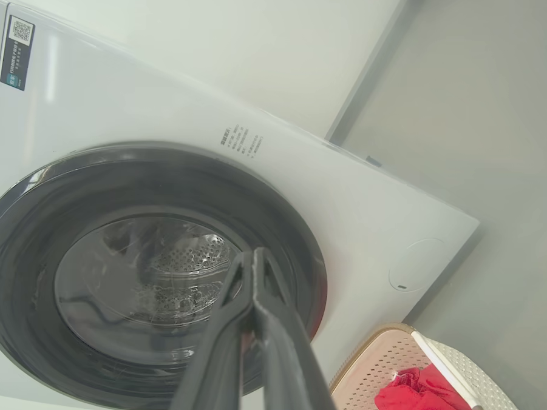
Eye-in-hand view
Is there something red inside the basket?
Yes, red fabric
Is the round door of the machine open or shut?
Shut
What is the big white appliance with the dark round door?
It is a front-loading washing machine.
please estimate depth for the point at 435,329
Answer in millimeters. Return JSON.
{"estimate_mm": 530}
